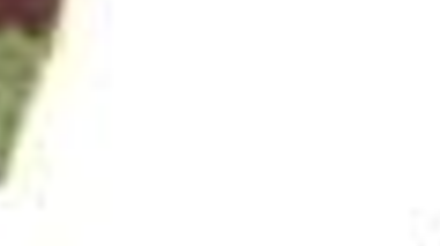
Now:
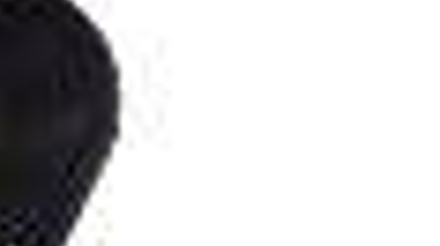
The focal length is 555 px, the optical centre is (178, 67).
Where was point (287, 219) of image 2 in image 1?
out of view
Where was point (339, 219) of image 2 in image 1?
out of view
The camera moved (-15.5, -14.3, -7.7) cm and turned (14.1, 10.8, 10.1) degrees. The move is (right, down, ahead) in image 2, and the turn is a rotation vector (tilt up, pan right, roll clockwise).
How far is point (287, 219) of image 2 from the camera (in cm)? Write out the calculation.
Match in image 1: out of view, so can't triangulate
Depth by eye ≈ 42.5 cm
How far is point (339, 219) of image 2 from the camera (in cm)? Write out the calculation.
Match in image 1: out of view, so can't triangulate
Depth by eye ≈ 45.3 cm
